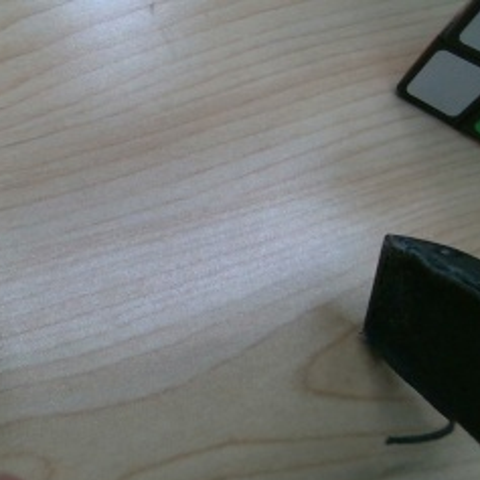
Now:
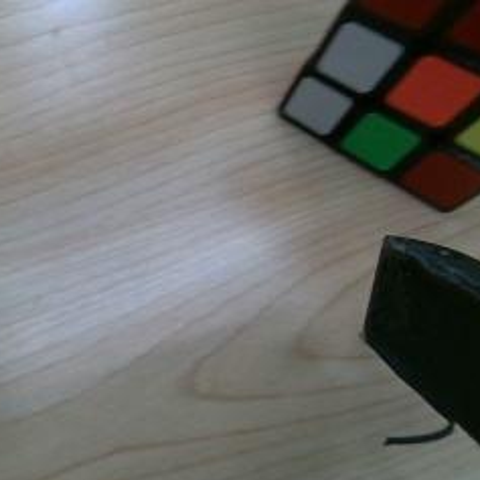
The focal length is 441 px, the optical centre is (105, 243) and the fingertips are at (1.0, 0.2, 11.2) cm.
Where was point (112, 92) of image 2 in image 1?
[213, 69]
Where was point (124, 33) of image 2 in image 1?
[224, 8]
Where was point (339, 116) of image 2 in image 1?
[476, 94]
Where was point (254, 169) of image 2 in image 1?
[370, 152]
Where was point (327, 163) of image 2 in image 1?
[455, 147]
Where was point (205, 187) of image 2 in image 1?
[316, 170]
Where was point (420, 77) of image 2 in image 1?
out of view
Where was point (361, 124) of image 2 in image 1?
out of view
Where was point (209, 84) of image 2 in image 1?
[319, 60]
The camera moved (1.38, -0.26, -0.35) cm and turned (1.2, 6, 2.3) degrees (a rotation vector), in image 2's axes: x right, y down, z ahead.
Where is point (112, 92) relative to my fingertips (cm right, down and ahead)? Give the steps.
Match in image 1: (213, 69)
Lens distortion: small
Corrected for the turn = (213, 69) rotated by (-1.2, -6, -2.3) degrees = (158, 80)
Parallax in x = 158 - 112 = 46 px
Pixels from centre = 158 - 105 = 53 px
Depth = (focal length * move right - pixels from centre * move ahead) / parallax = (441 * 1.38 - 53 * (-0.35)) / 46 = (608.58 - (-18.55)) / 46 = 627.13 / 46 = 13.6 cm
Right of the camera = (x - centre x) * depth / focal length = (112 - 105) * 13.6 / 441 = 0.2 cm
Down from the camera = (y - centre y) * depth / focal length = (92 - 243) * 13.6 / 441 = -4.7 cm
From the fingertips = (right, down, depth) - fingertips = (0.2, -4.7, 13.6) - (1.0, 0.2, 11.2) = (-0.8, -4.9, 2.4) cm
Between the fingers? no
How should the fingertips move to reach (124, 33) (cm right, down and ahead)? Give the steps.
Match in image 1: (224, 8)
Lens distortion: small
Corrected for the turn = (224, 8) rotated by (-1.2, -6, -2.3) degrees = (166, 21)
Parallax in x = 166 - 124 = 42 px
Pixels from centre = 166 - 105 = 61 px
Depth = (focal length * move right - pixels from centre * move ahead) / parallax = (441 * 1.38 - 61 * (-0.35)) / 42 = (608.58 - (-21.35)) / 42 = 629.93 / 42 = 15.0 cm
Right of the camera = (x - centre x) * depth / focal length = (124 - 105) * 15.0 / 441 = 0.6 cm
Down from the camera = (y - centre y) * depth / focal length = (33 - 243) * 15.0 / 441 = -7.1 cm
From the fingertips = (right, down, depth) - fingertips = (0.6, -7.1, 15.0) - (1.0, 0.2, 11.2) = (-0.4, -7.3, 3.8) cm
Between the fingers? no
